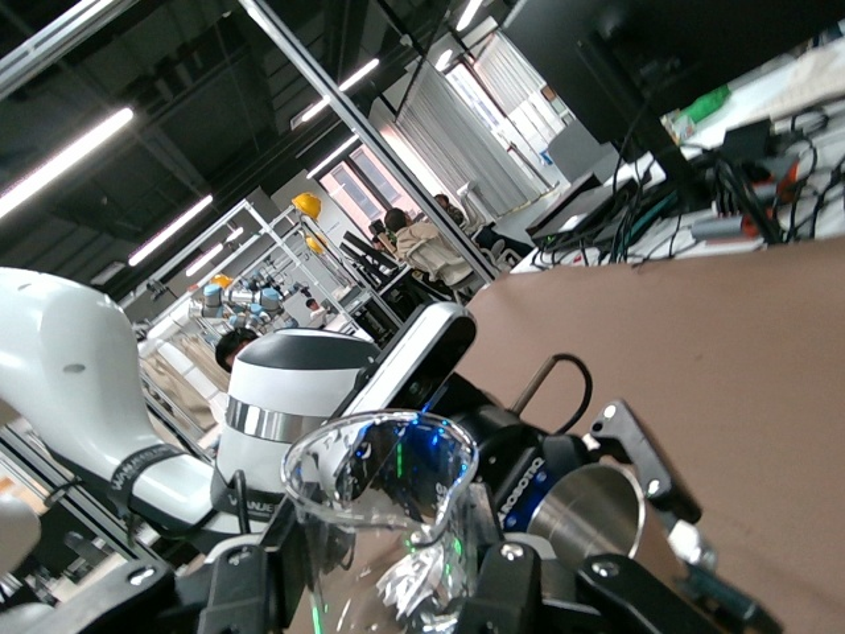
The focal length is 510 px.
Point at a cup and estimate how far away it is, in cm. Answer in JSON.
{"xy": [376, 482], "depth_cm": 17.0}
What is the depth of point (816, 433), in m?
0.349
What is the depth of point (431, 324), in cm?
28.4
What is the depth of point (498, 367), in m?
0.878
